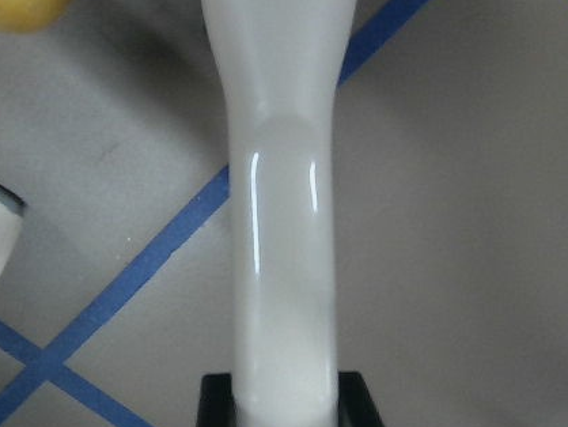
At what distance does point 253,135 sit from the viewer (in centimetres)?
13.2

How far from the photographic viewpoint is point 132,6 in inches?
7.71

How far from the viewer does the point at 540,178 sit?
0.809 ft

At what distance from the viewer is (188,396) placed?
0.257 meters

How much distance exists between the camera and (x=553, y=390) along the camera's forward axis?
0.289m

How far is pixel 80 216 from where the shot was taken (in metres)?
0.220

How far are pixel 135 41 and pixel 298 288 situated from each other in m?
0.110

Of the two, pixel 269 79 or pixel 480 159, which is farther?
pixel 480 159

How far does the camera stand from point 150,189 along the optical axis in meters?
0.221

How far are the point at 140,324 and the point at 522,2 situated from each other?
17.9 cm

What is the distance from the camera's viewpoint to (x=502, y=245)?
0.255 metres

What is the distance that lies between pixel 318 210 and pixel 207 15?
0.159ft

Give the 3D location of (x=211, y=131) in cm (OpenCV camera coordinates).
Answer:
(-2.5, -2.9, 21.7)

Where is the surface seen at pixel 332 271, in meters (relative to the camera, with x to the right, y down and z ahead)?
(0.010, 0.012, 0.139)

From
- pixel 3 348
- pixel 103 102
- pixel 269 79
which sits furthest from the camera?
pixel 3 348

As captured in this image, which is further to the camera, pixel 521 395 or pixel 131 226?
pixel 521 395

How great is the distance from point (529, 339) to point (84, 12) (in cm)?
21.8

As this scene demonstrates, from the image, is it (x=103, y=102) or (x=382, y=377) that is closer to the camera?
(x=103, y=102)

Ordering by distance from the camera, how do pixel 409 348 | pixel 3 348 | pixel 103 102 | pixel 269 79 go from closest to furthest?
1. pixel 269 79
2. pixel 103 102
3. pixel 3 348
4. pixel 409 348

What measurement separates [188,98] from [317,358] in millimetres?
110

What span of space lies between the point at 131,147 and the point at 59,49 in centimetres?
4.0

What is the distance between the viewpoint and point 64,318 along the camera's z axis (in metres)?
0.234

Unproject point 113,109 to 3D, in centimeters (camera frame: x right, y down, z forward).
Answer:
(-5.7, -3.5, 20.8)
